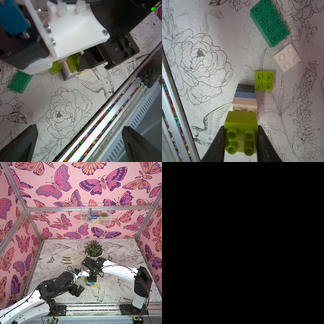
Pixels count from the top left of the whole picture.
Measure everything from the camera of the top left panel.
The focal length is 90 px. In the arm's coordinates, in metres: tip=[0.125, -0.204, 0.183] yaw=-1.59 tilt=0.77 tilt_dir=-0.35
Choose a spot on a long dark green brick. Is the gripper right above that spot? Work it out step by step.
Long dark green brick: at (18, 82)
Spot straight below the gripper: (62, 114)
Offset right in the picture ≈ -0.112 m
Offset up in the picture ≈ 0.076 m
Picture right, in the arm's axes = (cos(yaw), sin(yaw)) = (cos(-1.59), sin(-1.59)) = (-0.019, -1.000)
Picture up, in the arm's axes = (-sin(yaw), cos(yaw)) = (1.000, -0.019)
Move = offset right × picture right + offset up × picture up = -0.112 × (-0.019, -1.000) + 0.076 × (1.000, -0.019) = (0.078, 0.111) m
New position = tip + move = (0.125, -0.204) + (0.078, 0.111) = (0.203, -0.093) m
Distance to move = √(0.078² + 0.111²) = 0.136 m
Lined up (within 0.02 m)? 0.136 ≥ 0.02, so no
